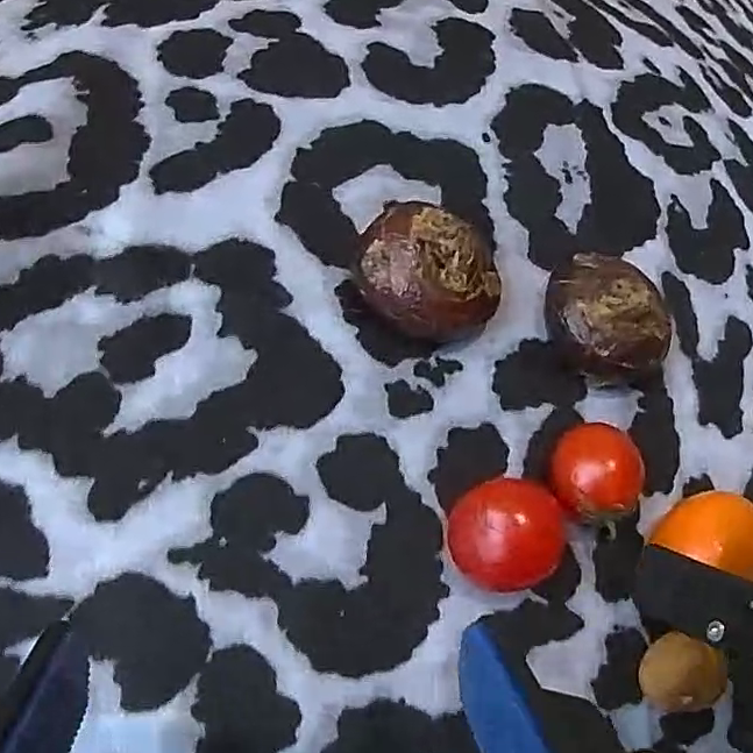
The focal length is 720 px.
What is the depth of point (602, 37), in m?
0.249
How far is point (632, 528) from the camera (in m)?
0.195
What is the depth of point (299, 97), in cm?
20.6
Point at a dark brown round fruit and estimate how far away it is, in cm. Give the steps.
Location: (426, 274)
Edges: (369, 228), (489, 318)
Span in the image = √((489 - 369)² + (318 - 228)²) = 150 px
Real span ≈ 4.1 cm
Depth = focal length × real span / span in the image = 720 × 4.1 / 150 = 19.7 cm
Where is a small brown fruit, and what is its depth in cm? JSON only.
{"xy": [677, 673], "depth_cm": 16.6}
